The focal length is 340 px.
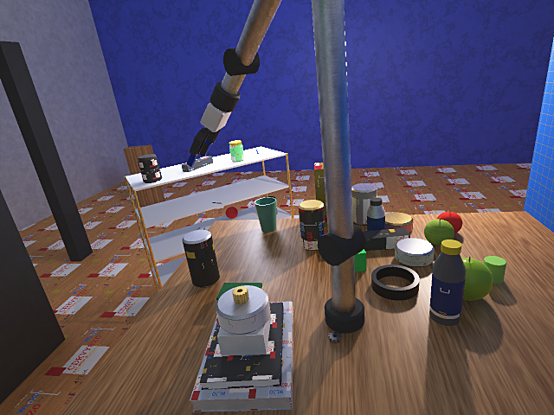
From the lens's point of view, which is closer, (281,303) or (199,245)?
(281,303)

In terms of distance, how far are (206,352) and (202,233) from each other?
0.280 meters

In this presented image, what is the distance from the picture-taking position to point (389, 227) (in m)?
0.915

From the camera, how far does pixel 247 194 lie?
186.0 centimetres

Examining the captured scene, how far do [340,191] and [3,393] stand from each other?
5.765ft

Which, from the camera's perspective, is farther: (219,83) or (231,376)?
(219,83)

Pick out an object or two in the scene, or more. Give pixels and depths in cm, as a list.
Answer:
- can [398,221]: 91.4 cm

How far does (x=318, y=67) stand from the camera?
0.465 m

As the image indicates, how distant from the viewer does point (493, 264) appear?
0.672m

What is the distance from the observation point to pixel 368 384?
50.1 cm

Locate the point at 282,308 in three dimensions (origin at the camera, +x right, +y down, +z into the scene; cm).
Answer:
(1.0, 18.7, 62.6)

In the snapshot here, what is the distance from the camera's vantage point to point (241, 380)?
1.592 ft

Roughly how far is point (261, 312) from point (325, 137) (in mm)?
281

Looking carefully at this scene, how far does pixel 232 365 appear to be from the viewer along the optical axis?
20.19 inches

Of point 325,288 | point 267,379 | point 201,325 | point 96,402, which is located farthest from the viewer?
point 325,288

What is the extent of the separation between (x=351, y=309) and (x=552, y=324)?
334 millimetres

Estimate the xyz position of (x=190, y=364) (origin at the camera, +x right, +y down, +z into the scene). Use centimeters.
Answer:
(-14.8, 26.8, 57.4)

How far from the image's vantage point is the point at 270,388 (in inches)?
19.06
